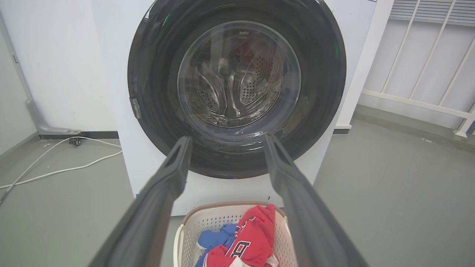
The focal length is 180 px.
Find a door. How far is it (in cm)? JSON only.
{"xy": [148, 93], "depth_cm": 39.4}
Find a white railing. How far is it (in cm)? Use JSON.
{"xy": [431, 54], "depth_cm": 144.2}
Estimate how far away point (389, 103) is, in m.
1.71
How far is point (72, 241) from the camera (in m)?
0.56
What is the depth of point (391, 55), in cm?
159.3
